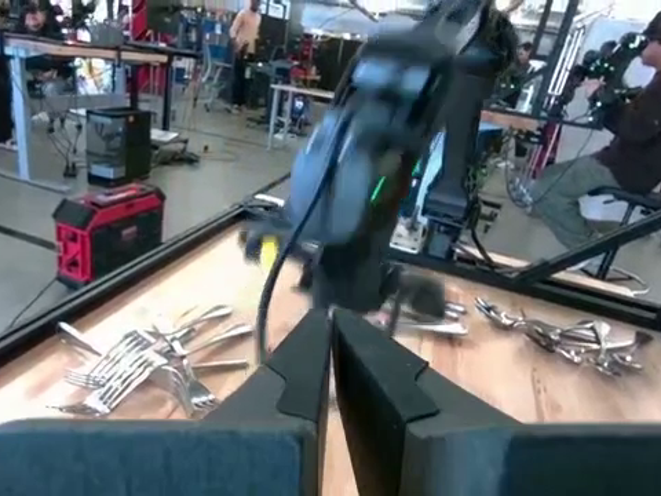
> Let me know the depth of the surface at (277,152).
Roughly 4.91 meters
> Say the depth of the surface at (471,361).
Roughly 0.55 meters
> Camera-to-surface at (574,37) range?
Roughly 2.08 meters
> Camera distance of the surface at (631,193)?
Roughly 2.02 meters
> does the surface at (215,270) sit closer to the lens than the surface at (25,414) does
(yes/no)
No
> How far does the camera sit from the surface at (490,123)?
Roughly 2.05 meters
